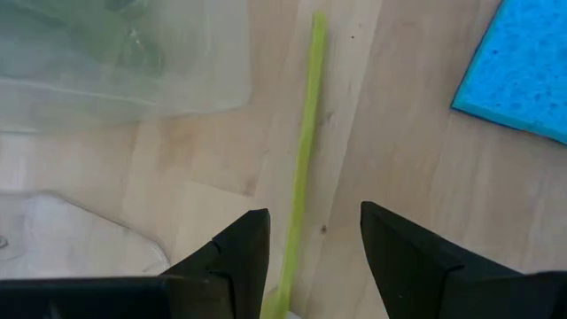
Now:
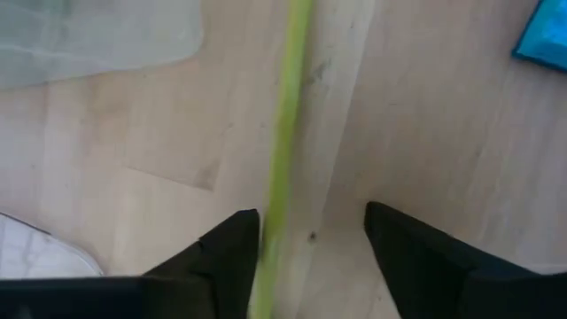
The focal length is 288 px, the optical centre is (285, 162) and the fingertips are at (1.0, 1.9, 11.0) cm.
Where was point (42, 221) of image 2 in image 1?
[124, 219]
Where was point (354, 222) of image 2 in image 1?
[352, 219]
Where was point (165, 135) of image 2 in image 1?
[220, 158]
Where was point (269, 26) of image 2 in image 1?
[295, 88]
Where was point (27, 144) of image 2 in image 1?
[118, 164]
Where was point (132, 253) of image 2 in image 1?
[188, 243]
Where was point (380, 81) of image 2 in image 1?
[368, 124]
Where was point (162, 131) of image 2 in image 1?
[218, 155]
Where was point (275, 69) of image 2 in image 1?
[298, 116]
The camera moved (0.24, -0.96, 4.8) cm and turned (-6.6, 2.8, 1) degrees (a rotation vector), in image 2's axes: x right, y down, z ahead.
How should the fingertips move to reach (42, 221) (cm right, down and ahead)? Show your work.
Same point in image 1: (124, 219)
Lens distortion: small
Corrected for the turn = (124, 219) rotated by (6.6, -2.8, -1) degrees = (109, 189)
Parallax in x = 109 - 42 = 67 px
Pixels from centre = 109 - 285 = -176 px
Depth = (focal length · move right - pixels from centre · move ahead) / parallax = (288 · 0.24 - (-176) · 4.8) / 67 = (69.12 - (-844.8)) / 67 = 913.92 / 67 = 13.6 cm
Right of the camera ≈ -11.7 cm
Down from the camera ≈ 2.8 cm
From the fingertips = (right, down, depth) - fingertips = (-11.7, 2.8, 13.6) - (1.0, 1.9, 11.0) = (-12.7, 0.9, 2.6) cm
If I closed now, would that point be between the fingertips? no
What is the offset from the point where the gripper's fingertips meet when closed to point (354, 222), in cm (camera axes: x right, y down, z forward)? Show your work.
Same point in image 1: (352, 219)
Lens distortion: small
Corrected for the turn = (352, 219) rotated by (6.6, -2.8, -1) degrees = (337, 184)
Parallax in y = 184 - 222 = -38 px
Pixels from centre = 184 - 162 = 22 px
Depth = (focal length · move down - pixels from centre · move ahead) / parallax = (288 · (-0.96) - 22 · 4.8) / (-38) = (-276.48 - 105.6) / (-38) = -382.08 / (-38) = 10.1 cm
Right of the camera = (x - centre x) · depth / focal length = (354 - 285) · 10.1 / 288 = 2.4 cm
Down from the camera = (y - centre y) · depth / focal length = (222 - 162) · 10.1 / 288 = 2.1 cm
From the fingertips = (right, down, depth) - fingertips = (2.4, 2.1, 10.1) - (1.0, 1.9, 11.0) = (1.4, 0.2, -0.9) cm
If I closed now, would that point be between the fingertips? yes
